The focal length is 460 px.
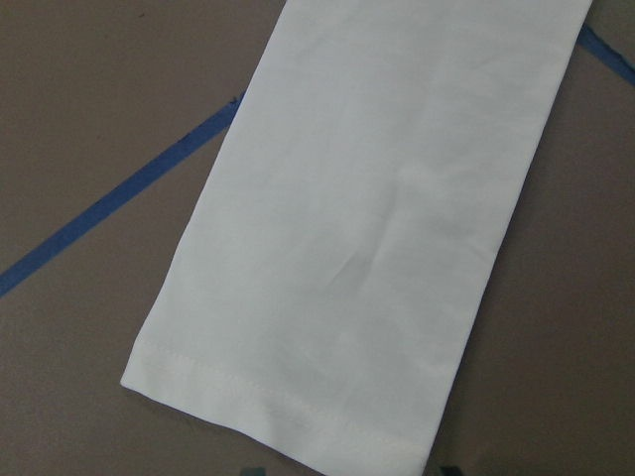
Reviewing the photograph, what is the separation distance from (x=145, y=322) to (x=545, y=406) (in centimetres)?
15.7

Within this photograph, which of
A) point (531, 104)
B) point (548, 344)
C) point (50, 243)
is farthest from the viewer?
point (50, 243)

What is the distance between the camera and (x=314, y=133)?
0.669ft

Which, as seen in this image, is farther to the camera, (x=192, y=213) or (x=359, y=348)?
(x=192, y=213)

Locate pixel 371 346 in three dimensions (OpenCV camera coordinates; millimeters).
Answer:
(20, 40, 174)

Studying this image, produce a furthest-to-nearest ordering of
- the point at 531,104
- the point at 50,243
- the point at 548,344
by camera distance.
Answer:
the point at 50,243 → the point at 531,104 → the point at 548,344

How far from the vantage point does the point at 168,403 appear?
0.596 feet

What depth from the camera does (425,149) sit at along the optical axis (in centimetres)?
19.3

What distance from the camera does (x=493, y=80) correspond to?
0.196 meters

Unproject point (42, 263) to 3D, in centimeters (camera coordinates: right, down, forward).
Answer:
(-12.5, 1.0, 20.9)

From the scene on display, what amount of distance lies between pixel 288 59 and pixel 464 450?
0.592ft

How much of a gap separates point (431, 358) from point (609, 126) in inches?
4.66

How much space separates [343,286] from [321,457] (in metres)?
0.063

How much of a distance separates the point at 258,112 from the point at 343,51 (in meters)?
0.049

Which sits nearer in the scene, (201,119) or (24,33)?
(201,119)

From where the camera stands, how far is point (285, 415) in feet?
0.568

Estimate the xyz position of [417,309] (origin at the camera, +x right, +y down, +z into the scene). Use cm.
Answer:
(3.8, 2.6, 17.5)

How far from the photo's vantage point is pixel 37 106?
9.23 inches

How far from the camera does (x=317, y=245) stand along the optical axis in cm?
18.9

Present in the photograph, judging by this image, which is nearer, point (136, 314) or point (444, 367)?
point (444, 367)

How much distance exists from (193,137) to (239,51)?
4.9 cm

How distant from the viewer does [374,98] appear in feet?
0.666

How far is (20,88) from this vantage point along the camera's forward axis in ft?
0.786
